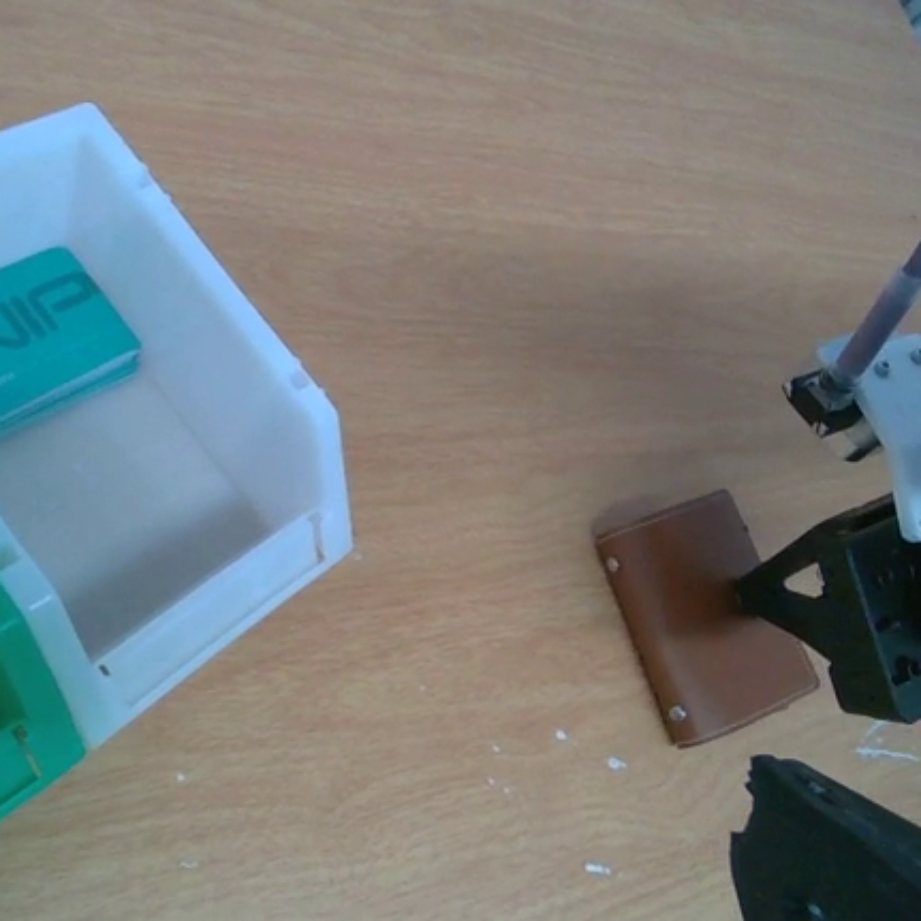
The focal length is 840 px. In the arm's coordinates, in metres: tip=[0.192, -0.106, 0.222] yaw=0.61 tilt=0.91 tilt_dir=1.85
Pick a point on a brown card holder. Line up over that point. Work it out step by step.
Brown card holder: at (721, 667)
Going straight down, the gripper lands at: (96, 828)
Error right in the picture ≈ 0.264 m
Error up in the picture ≈ 0.072 m
Picture right, in the arm's axes = (cos(yaw), sin(yaw)) = (cos(0.61), sin(0.61)) = (0.820, 0.573)
Picture up, in the arm's axes = (-sin(yaw), cos(yaw)) = (-0.573, 0.820)
Move = error right × picture right + error up × picture up = 0.264 × (0.820, 0.573) + 0.072 × (-0.573, 0.820) = (0.175, 0.210) m
New position = tip + move = (0.192, -0.106) + (0.175, 0.210) = (0.367, 0.104) m
Length of the move = √(0.175² + 0.210²) = 0.273 m
Lined up to begin with (within 0.02 m)? 0.273 ≥ 0.02, so no
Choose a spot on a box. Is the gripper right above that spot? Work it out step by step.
Box: at (161, 513)
Going straight down, the gripper lands at: (96, 828)
Error right in the picture ≈ 0.012 m
Error up in the picture ≈ 0.116 m
Picture right, in the arm's axes = (cos(yaw), sin(yaw)) = (cos(0.61), sin(0.61)) = (0.820, 0.573)
Picture up, in the arm's axes = (-sin(yaw), cos(yaw)) = (-0.573, 0.820)
Move = error right × picture right + error up × picture up = 0.012 × (0.820, 0.573) + 0.116 × (-0.573, 0.820) = (-0.057, 0.102) m
New position = tip + move = (0.192, -0.106) + (-0.057, 0.102) = (0.135, -0.004) m
Length of the move = √((-0.057)² + 0.102²) = 0.117 m
Lined up (within 0.02 m)? 0.117 ≥ 0.02, so no
